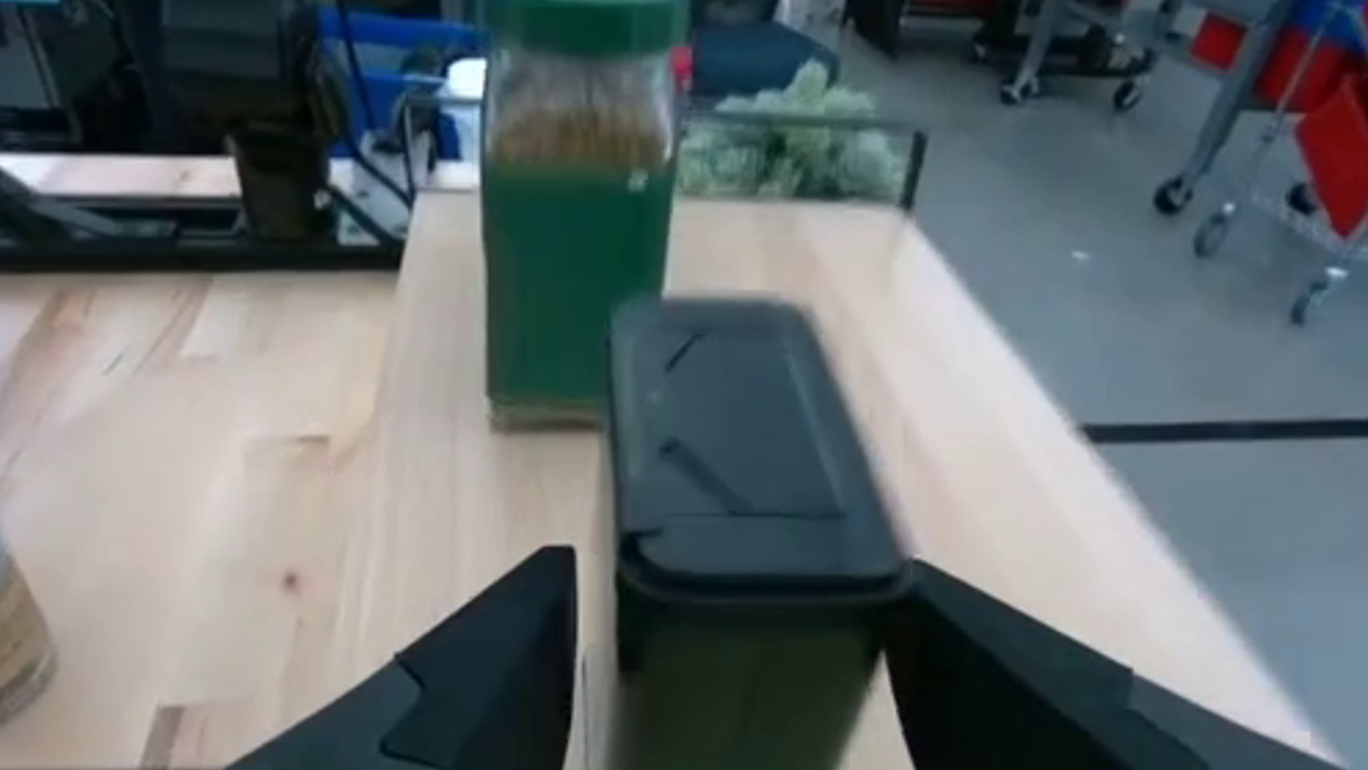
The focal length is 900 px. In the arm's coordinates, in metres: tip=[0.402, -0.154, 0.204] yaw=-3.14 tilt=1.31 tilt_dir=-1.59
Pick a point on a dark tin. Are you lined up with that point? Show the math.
Dark tin: at (746, 489)
Going straight down, the gripper lands at: (738, 590)
Error right in the picture ≈ -0.002 m
Error up in the picture ≈ -0.002 m
Picture right, in the arm's axes = (cos(yaw), sin(yaw)) = (cos(-3.14), sin(-3.14)) = (-1.000, -0.002)
Picture up, in the arm's axes = (-sin(yaw), cos(yaw)) = (0.002, -1.000)
Move = error right × picture right + error up × picture up = -0.002 × (-1.000, -0.002) + (-0.002) × (0.002, -1.000) = (0.002, 0.002) m
Goal = tip + move = (0.402, -0.154) + (0.002, 0.002) = (0.404, -0.152) m
Length of the move = √(0.002² + 0.002²) = 0.003 m
Lined up (within 0.02 m)? 0.003 < 0.02, so yes
